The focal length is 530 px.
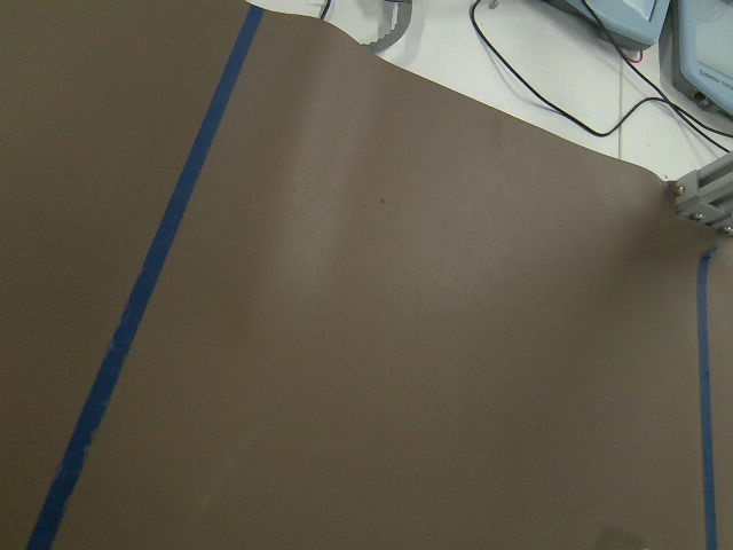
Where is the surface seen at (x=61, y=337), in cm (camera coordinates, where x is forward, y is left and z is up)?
(26.9, 15.4, -3.0)

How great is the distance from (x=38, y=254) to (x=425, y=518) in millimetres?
253

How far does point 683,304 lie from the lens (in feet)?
1.373

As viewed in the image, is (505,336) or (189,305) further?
(505,336)

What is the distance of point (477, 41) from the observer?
0.587 metres

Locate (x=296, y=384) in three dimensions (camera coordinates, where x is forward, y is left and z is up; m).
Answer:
(0.299, 0.040, -0.060)

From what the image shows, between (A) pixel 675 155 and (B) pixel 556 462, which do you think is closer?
(B) pixel 556 462

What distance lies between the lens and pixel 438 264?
35.7 cm

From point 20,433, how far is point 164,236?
0.120m

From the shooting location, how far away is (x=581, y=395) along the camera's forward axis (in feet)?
1.180

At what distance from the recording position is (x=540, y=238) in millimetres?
392

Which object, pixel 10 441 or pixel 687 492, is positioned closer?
pixel 10 441

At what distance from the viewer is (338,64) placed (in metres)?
0.384

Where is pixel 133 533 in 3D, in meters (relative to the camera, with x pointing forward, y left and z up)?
(0.251, 0.111, -0.121)

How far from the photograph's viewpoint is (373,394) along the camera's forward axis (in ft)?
1.025

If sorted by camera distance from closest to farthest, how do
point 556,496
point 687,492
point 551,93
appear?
point 556,496, point 687,492, point 551,93

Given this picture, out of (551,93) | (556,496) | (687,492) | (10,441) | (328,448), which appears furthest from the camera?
(551,93)

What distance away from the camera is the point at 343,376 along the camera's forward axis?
0.310 m

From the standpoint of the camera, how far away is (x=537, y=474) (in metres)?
0.330

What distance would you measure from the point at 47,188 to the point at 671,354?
429 millimetres

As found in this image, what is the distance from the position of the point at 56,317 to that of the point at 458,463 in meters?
0.235

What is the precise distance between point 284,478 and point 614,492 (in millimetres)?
216

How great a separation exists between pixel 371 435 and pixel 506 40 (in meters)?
0.493
